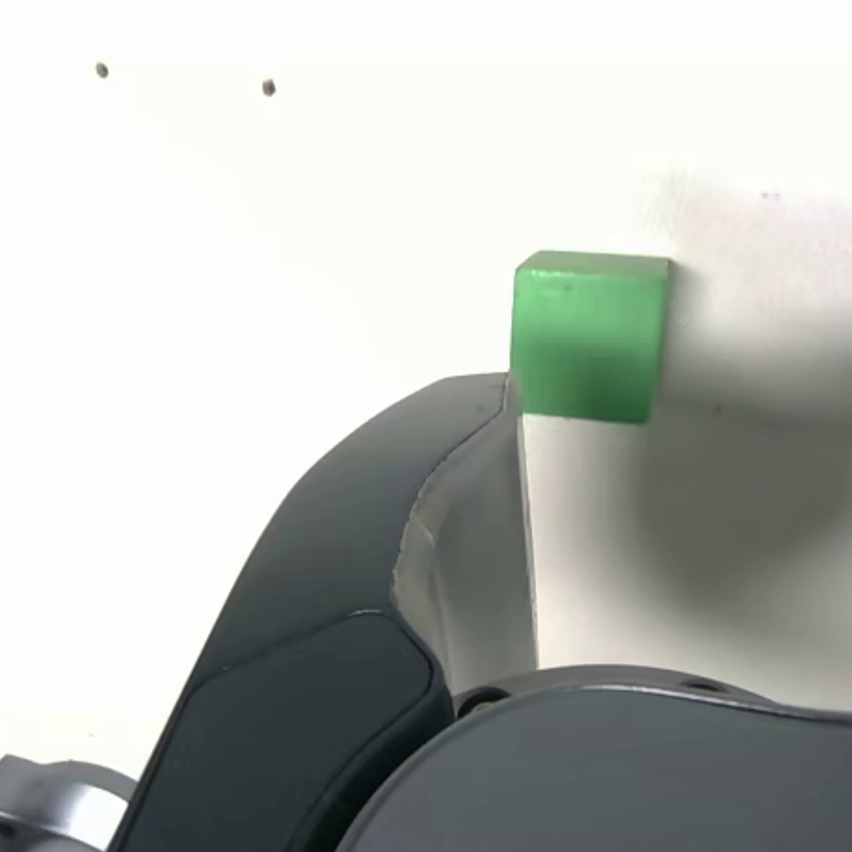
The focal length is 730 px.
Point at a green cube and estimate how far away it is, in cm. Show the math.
Location: (588, 311)
Opposite edges: (513, 329), (661, 341)
Apparent span = sqrt((661 - 513)^2 + (341 - 329)^2) = 148 px
Real span ≈ 3.9 cm
Distance from the camera = focal length * real span / apparent span = 730 * 3.9 / 148 = 19.2 cm
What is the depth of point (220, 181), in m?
0.236
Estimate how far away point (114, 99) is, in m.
0.232
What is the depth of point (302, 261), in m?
0.241
